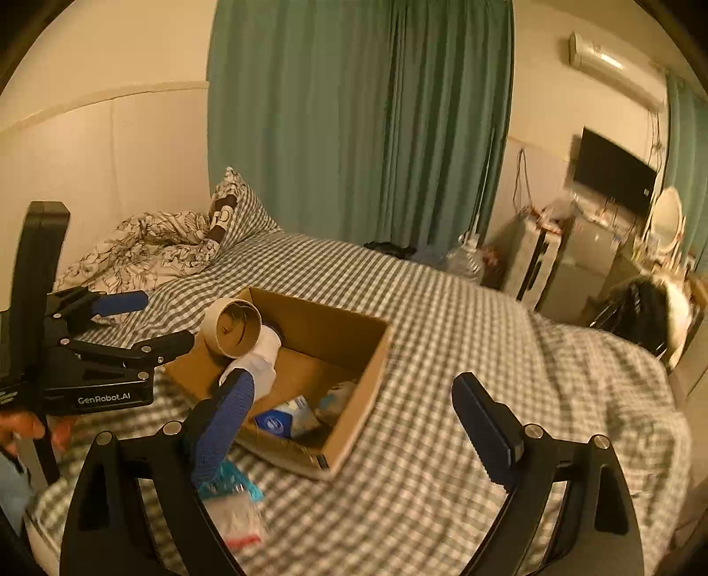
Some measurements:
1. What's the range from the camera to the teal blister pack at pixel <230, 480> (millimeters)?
approximately 244mm
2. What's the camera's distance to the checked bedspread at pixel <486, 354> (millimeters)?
approximately 414mm
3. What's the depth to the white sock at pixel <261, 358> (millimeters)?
approximately 339mm
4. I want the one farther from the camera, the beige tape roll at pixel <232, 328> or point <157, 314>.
point <157, 314>
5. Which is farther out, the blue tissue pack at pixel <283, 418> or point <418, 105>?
point <418, 105>
